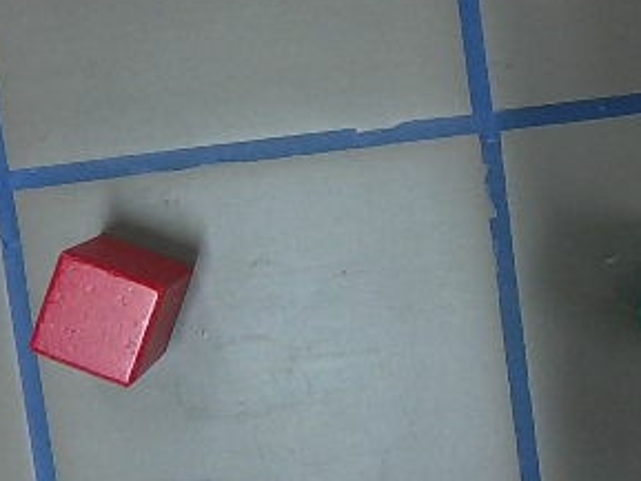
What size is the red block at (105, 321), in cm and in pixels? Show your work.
Actual size: about 6.2 cm
Opposite edges: (87, 372), (134, 245)
Size in the image = sqrt((134 - 87)^2 + (372 - 245)^2) = 135 px
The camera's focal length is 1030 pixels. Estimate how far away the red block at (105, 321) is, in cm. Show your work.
Depth = focal length * actual size / size in the image = 1030 * 6.2 / 135 = 47.3 cm
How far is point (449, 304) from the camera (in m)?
0.496
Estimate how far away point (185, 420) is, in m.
0.505
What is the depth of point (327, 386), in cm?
50.2
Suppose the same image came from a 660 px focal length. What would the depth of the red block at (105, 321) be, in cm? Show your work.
Depth = focal length * actual size / size in the image = 660 * 6.2 / 135 = 30.3 cm
